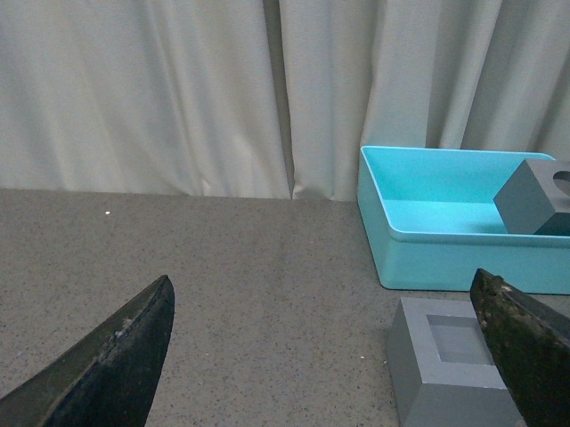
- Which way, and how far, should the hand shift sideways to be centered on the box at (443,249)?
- right by 17.8cm
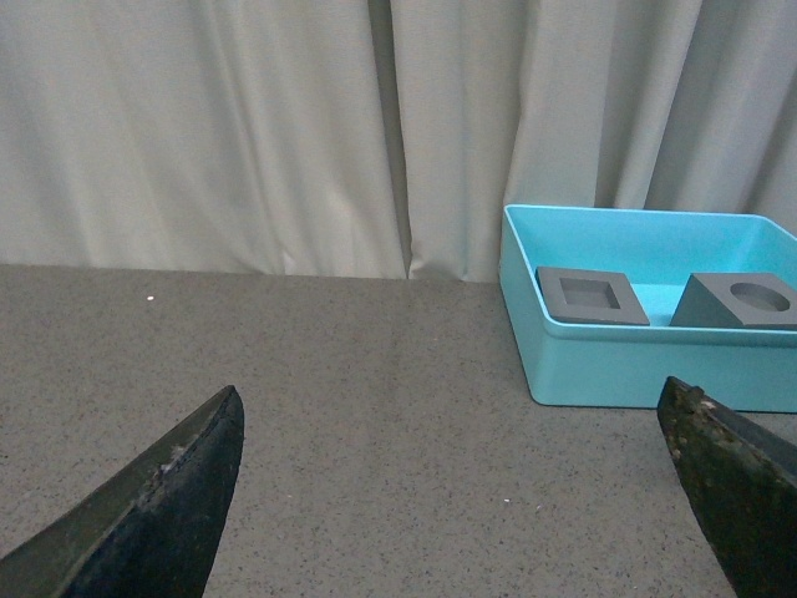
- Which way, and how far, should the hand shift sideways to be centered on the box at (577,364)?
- right by 14.7cm
